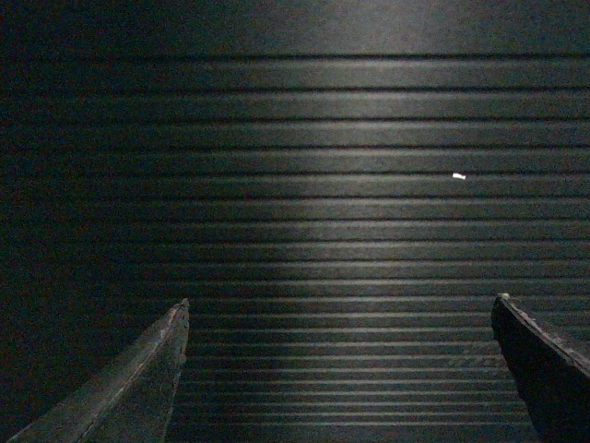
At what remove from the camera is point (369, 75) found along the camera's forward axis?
10.14 inches

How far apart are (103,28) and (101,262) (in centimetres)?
19.2

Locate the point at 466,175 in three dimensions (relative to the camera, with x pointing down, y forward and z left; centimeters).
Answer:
(-4.2, 29.3, -13.0)

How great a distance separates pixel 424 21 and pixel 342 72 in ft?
0.20

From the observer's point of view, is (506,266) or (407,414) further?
(407,414)

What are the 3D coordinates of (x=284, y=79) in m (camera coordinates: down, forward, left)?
(-0.105, 0.259, 0.012)

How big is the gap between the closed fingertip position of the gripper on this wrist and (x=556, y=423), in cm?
5.3

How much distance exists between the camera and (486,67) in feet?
0.83

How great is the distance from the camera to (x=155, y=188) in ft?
0.98

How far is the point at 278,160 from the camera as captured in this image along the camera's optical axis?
28.8cm

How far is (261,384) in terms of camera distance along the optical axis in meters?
0.42

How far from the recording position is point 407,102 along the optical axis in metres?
0.27

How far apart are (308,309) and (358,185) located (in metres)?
0.14

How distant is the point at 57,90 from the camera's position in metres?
0.26

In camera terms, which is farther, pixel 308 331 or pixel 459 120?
pixel 308 331

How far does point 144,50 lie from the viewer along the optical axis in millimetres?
249

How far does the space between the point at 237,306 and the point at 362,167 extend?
0.593 ft

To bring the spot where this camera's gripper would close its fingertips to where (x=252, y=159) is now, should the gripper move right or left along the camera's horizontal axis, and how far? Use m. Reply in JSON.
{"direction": "left", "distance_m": 0.048}

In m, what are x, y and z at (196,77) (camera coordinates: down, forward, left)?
(-0.106, 0.259, 0.074)

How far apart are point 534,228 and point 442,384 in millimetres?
211

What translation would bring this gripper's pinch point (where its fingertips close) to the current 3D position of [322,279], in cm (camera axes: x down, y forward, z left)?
(2.4, 24.6, -1.0)

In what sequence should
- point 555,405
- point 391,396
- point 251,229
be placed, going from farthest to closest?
point 391,396 → point 251,229 → point 555,405

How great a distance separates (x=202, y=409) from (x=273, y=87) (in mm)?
375

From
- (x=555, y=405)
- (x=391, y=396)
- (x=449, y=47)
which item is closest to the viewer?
(x=555, y=405)

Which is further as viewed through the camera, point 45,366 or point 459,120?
point 45,366

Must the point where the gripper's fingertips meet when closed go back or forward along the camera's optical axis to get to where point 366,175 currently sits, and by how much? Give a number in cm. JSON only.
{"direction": "forward", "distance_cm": 19.3}

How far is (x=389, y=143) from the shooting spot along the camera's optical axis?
0.921 feet
